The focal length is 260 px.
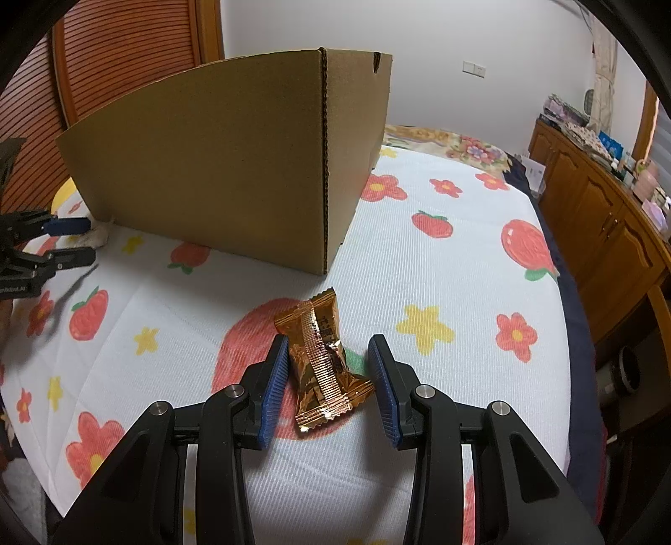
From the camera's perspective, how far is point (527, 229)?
19.5cm

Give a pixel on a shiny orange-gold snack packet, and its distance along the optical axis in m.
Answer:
(321, 361), 0.106 m

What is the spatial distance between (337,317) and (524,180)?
1.23m

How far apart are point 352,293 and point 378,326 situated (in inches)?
1.02

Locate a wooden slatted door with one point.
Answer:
(125,54)

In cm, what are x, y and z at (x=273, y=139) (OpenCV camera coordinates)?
(-2.3, -5.6, 9.3)

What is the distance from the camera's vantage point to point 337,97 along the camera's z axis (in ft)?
0.28

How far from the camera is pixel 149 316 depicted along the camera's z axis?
5.36 inches

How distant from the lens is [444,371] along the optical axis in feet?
0.38

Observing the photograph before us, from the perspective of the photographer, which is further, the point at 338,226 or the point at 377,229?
the point at 377,229

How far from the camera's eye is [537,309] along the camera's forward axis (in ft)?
0.45

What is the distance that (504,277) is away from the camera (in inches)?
6.17

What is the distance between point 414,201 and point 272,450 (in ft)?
0.69

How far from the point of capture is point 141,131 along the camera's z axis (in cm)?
10.0

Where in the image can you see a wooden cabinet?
[596,210]

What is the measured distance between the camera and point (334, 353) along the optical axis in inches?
4.25

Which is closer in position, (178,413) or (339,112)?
(178,413)

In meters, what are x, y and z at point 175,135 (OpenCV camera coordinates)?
(-0.077, -0.072, 0.099)

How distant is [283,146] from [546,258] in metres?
0.23

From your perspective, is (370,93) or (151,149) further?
(370,93)
